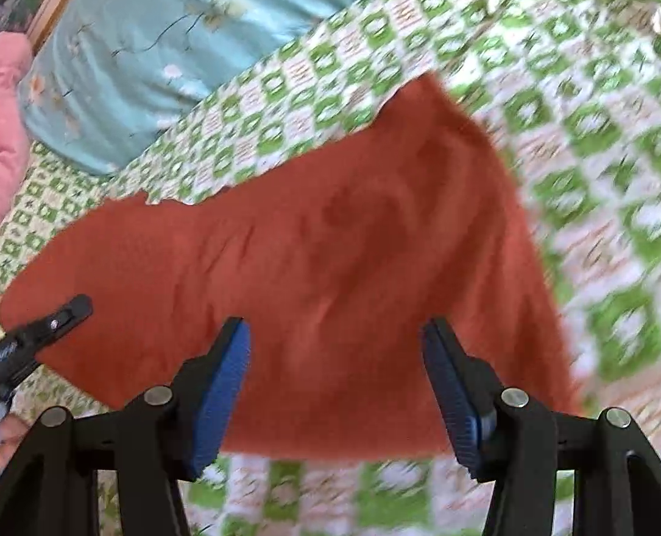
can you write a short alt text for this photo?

a gripper's jaws in front of a piece of fabric spread out on a patterned sheet.

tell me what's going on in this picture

a rust-red cloth is lying on a green and white checkered floral sheet, with black gripper jaws in the foreground and a light blue flowered fabric item at the top left.

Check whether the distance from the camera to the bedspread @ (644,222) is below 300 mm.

yes

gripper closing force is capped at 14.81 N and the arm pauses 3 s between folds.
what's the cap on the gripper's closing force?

the closing force is capped at 14.81 N.

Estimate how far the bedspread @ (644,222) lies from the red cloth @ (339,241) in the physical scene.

Measured in 3D, the distance from the red cloth @ (339,241) to the bedspread @ (644,222) is 220 mm.

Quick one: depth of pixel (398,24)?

Measured from the camera, pixel (398,24) is 395 mm away.

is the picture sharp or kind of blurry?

it's a bit soft and blurry overall, though there's enough light to see everything.

